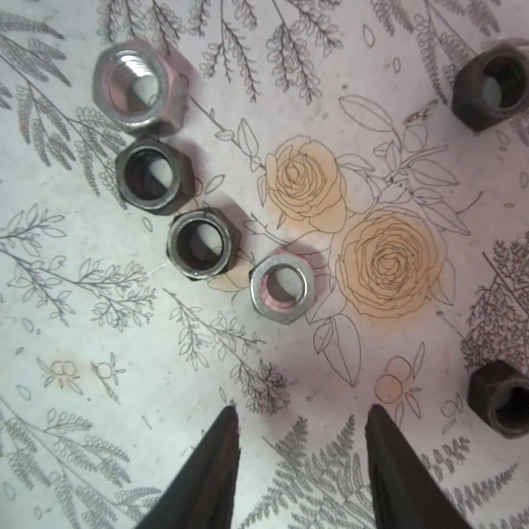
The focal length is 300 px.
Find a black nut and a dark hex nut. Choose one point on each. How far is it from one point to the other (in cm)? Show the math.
Black nut: pixel (504, 397), depth ≈ 10.8 cm
Dark hex nut: pixel (142, 165), depth ≈ 9.9 cm
Offset across the image ≈ 14.5 cm
Depth offset = 10.8 - 9.9 = 0.9 cm
Straight-line distance = √(offset across the image² + depth offset²) = √(14.5² + 0.9²) = 14.5 cm
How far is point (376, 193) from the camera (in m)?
0.108
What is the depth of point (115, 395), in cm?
11.2
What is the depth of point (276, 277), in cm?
11.0
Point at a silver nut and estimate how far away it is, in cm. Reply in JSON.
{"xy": [139, 88], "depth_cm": 10.3}
